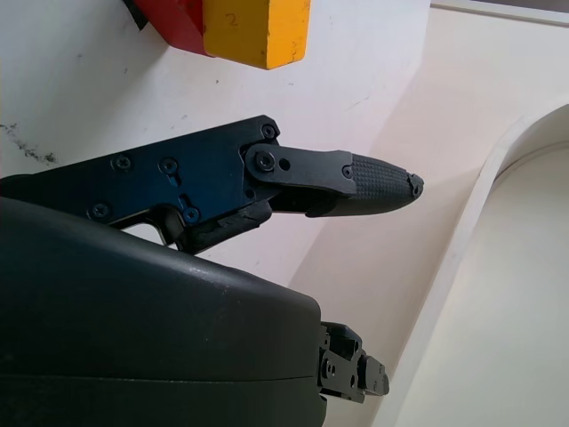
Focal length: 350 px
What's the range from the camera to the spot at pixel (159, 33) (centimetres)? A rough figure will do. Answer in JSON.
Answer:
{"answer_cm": 24}
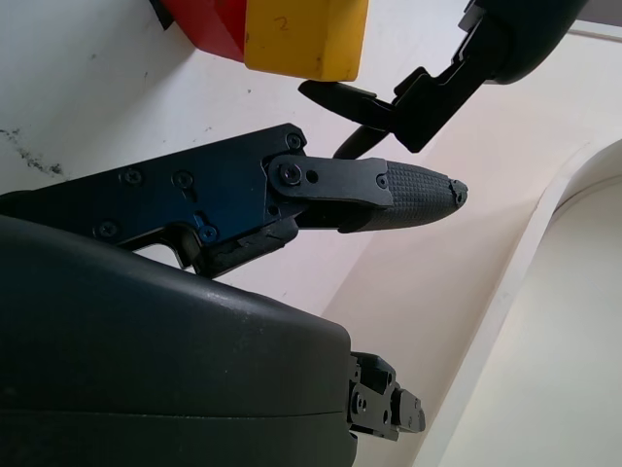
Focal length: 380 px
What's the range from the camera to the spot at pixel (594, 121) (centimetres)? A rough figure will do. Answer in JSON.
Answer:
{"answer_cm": 100}
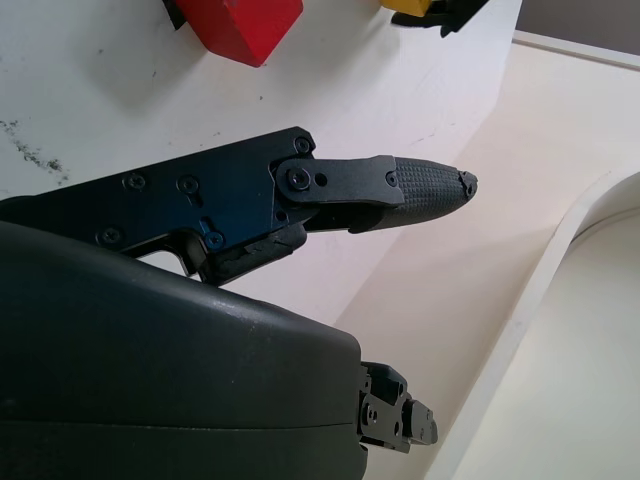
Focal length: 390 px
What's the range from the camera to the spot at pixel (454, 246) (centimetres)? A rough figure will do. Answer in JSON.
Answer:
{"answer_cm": 90}
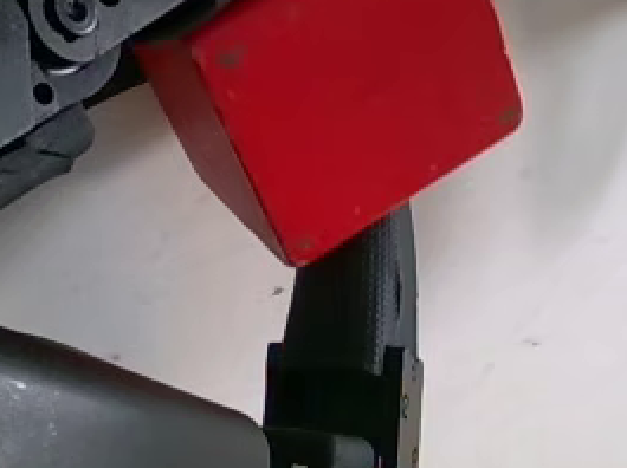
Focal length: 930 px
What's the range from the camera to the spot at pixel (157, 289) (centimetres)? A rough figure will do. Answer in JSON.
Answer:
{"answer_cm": 21}
